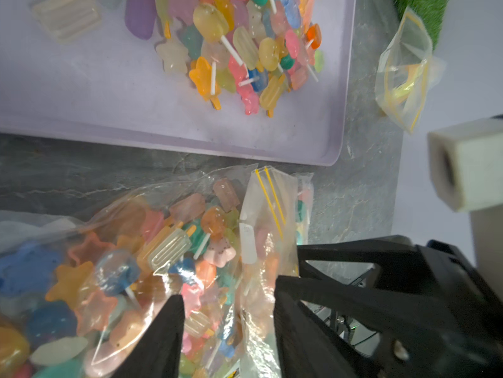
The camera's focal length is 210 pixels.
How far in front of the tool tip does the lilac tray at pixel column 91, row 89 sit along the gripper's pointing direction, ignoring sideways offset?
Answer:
2.3 inches
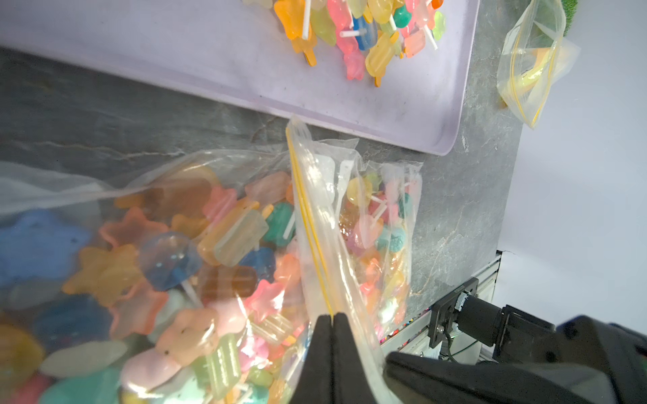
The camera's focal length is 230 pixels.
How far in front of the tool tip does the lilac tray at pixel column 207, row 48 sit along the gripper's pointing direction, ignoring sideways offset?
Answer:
2.2 inches
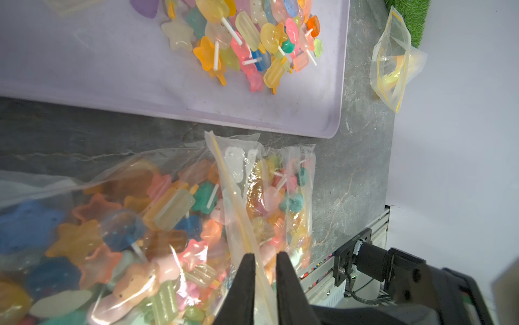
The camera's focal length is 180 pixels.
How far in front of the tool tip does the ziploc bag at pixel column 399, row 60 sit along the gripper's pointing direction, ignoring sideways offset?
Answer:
12.6 inches
